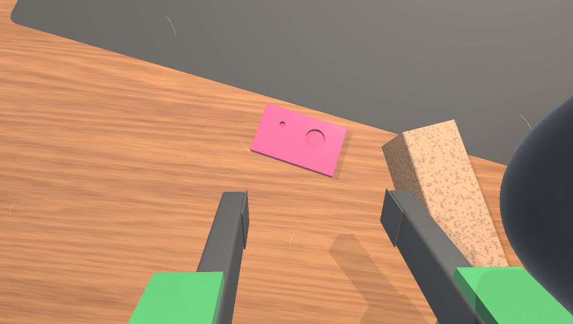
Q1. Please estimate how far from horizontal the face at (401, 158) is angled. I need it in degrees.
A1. 90 degrees

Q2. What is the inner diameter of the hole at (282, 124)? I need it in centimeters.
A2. 0.5 centimeters

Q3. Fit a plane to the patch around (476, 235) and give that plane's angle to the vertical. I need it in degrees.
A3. 90 degrees

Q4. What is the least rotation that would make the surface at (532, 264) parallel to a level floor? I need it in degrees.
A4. 72 degrees

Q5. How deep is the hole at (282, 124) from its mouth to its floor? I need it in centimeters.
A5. 0.5 centimeters

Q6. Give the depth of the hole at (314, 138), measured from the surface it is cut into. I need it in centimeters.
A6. 0.6 centimeters

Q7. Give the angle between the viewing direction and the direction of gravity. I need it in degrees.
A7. 10 degrees

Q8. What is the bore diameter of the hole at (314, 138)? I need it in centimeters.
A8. 1.7 centimeters

